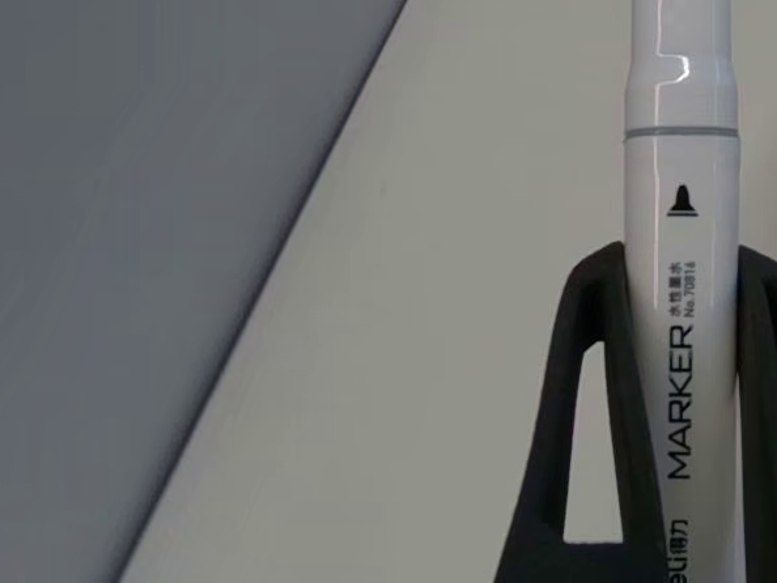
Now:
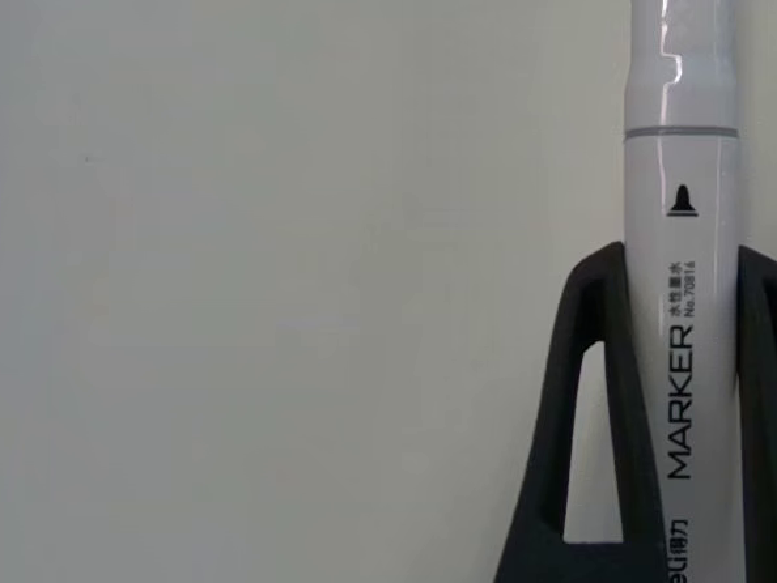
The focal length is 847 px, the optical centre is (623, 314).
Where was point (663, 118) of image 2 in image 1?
moved
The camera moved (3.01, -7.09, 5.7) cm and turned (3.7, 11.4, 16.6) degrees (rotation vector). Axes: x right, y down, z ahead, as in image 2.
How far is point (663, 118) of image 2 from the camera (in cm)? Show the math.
Same point in image 1: it moved, so can't triangulate
Depth by eye ≈ 11.5 cm
